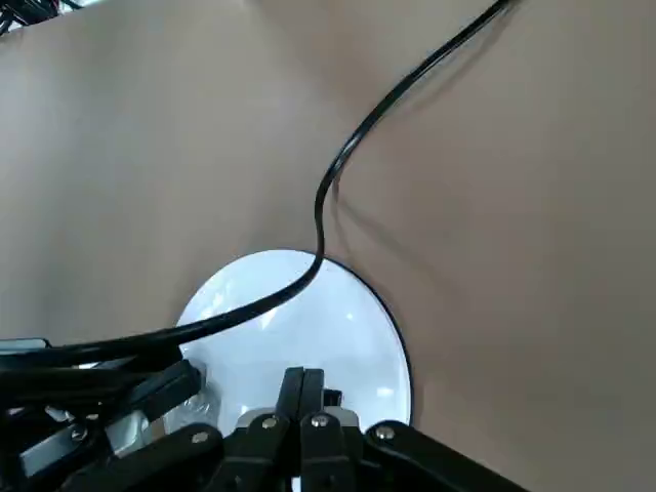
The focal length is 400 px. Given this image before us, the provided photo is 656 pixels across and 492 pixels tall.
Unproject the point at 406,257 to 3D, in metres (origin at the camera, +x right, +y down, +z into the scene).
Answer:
(0.037, 0.005, 0.190)

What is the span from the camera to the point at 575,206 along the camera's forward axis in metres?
0.17

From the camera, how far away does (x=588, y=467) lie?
0.482 ft

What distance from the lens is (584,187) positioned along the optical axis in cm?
16.6

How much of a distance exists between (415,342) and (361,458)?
0.09 meters

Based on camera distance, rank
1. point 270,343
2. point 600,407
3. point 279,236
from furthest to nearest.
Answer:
1. point 279,236
2. point 270,343
3. point 600,407

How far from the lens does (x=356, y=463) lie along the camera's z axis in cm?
8.9

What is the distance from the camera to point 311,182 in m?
0.22

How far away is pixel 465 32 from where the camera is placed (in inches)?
7.89

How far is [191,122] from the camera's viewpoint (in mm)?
268

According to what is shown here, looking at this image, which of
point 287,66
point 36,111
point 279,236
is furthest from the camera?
point 36,111

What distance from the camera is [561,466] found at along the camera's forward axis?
0.15 metres

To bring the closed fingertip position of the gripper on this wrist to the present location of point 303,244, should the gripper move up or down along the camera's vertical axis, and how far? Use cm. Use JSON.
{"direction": "up", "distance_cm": 5.6}

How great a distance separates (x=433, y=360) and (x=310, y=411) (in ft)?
0.26

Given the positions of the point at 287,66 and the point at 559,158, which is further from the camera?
the point at 287,66

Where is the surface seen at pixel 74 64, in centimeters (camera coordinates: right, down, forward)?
(-22.0, -15.9, 34.0)

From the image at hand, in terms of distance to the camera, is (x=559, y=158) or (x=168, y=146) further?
(x=168, y=146)

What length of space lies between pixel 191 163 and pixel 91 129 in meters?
0.12

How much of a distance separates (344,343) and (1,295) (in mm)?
299

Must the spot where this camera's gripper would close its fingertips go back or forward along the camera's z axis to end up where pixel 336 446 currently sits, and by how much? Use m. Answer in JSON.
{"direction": "back", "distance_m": 0.060}

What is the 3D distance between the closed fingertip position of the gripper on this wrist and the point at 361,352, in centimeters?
3.4

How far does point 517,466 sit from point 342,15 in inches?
9.73

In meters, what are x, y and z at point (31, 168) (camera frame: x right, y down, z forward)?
(-0.252, -0.067, 0.333)

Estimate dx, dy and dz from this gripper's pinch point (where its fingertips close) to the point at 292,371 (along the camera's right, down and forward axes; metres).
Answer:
(-0.005, -0.008, -0.007)

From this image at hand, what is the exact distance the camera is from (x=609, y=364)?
15.1cm

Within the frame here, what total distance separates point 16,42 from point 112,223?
0.858ft

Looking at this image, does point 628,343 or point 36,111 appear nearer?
point 628,343
